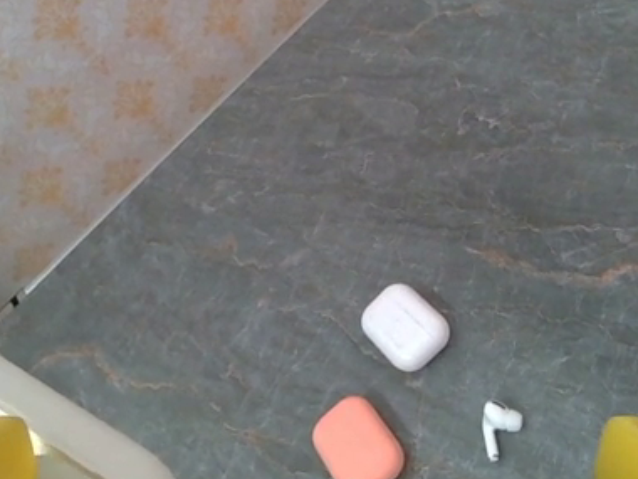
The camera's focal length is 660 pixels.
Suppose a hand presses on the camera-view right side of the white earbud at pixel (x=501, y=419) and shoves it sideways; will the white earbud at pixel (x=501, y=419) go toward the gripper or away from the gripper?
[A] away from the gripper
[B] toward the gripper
[B]
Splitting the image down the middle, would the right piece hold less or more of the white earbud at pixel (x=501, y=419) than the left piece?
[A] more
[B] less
[A]
